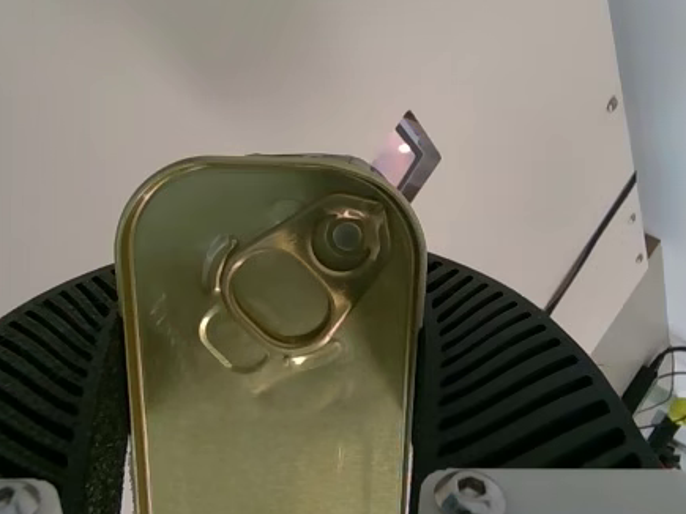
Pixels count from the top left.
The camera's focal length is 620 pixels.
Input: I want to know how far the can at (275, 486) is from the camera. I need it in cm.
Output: 11.4 centimetres.
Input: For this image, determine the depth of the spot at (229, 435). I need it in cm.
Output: 11.3 centimetres.
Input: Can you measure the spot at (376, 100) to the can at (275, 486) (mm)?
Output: 280 millimetres.
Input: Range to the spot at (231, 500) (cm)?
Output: 11.5 centimetres.
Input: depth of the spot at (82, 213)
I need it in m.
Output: 0.258 metres.
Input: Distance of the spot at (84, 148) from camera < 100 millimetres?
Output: Nope.
